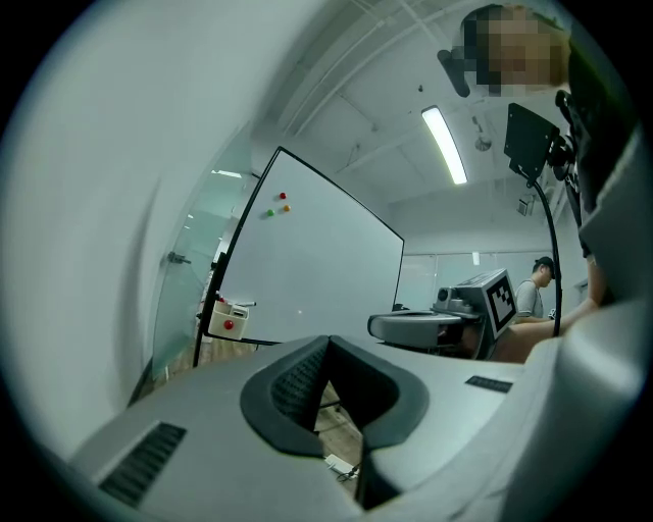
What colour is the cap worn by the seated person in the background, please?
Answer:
Black or dark
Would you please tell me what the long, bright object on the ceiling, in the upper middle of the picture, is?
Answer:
It is a ceiling light.
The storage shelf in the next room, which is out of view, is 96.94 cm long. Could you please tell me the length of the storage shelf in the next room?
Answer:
The storage shelf in the next room is 96.94 cm long.
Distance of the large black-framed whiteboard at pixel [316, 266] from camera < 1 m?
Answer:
Yes.
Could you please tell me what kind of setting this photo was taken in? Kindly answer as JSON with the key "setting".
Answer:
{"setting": "indoor room"}
